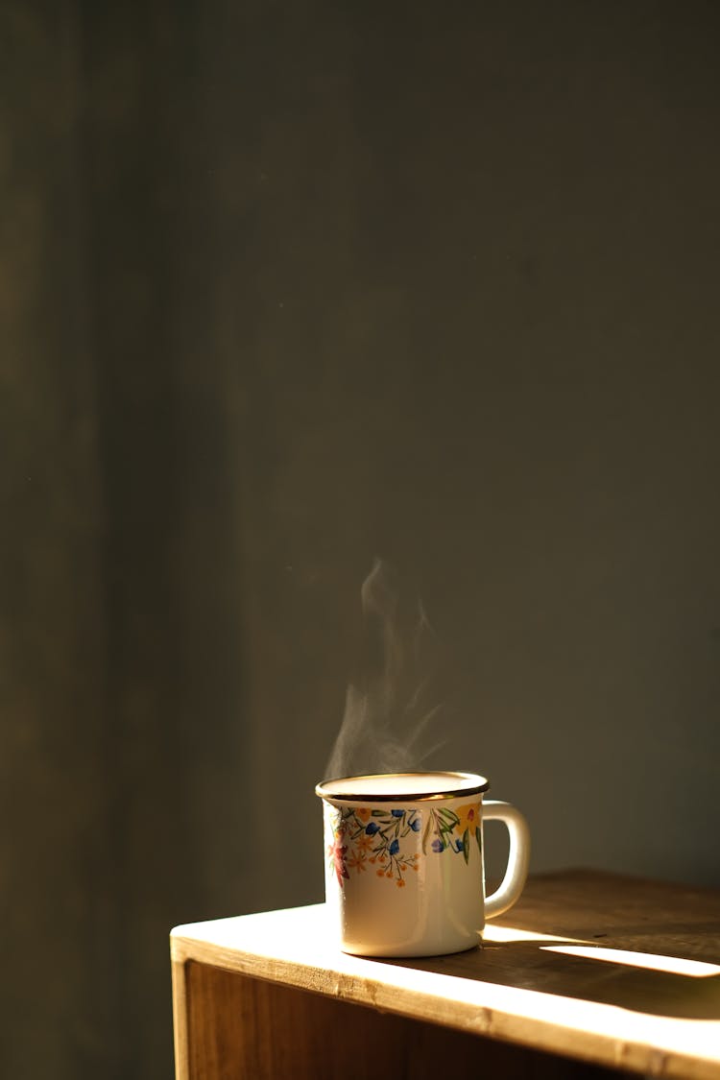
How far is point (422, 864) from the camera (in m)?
1.355
